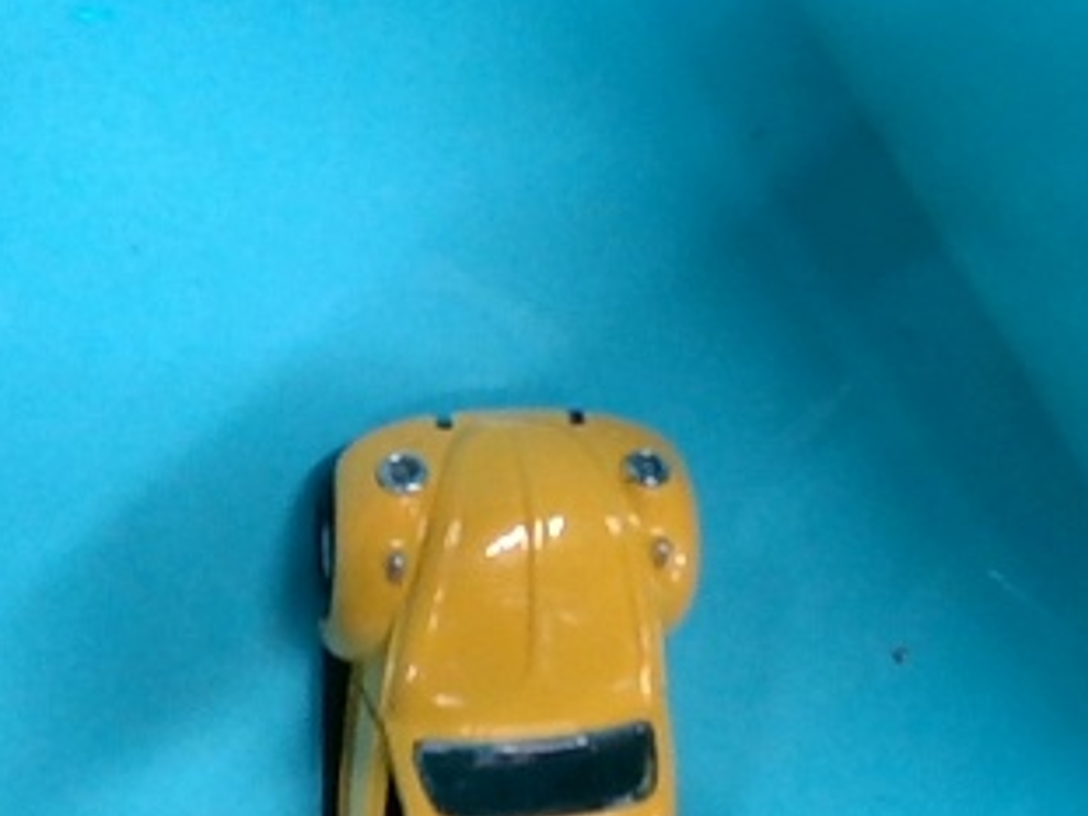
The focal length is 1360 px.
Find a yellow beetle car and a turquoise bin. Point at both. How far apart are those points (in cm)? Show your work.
Yellow beetle car: at (509, 555), depth ≈ 17.4 cm
Turquoise bin: at (974, 64), depth ≈ 16.7 cm
Gap across the image ≈ 8.4 cm
Depth gap = 17.4 − 16.7 = 0.7 cm
Straight-line distance = √(gap across the image² + depth gap²) = √(8.4² + 0.7²) = 8.4 cm
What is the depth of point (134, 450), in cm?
18.2
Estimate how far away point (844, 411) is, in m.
0.214
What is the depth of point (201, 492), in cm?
18.7
